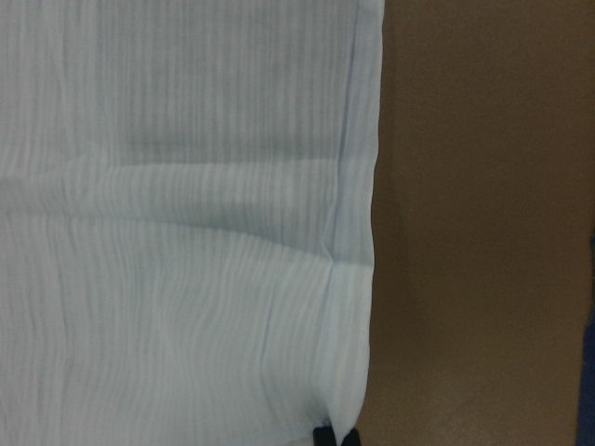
Tell me the distance from the camera to the surface at 115,87. Answer in metres.
0.201
Where along the depth axis is the surface at 282,337, counting from the camera in metres?
0.198
So how far away from us is the surface at 241,361 in this picture in metres?
0.205
distance from camera to the surface at 499,317 in metres?
0.194
Estimate how far from the lens the surface at 449,116 is. Answer in metres.
0.188
From where this photo was taken, how far away is the surface at 134,229 in metres?
0.207
Is the surface at 228,333 in excess of 0.38m from the lens?
no
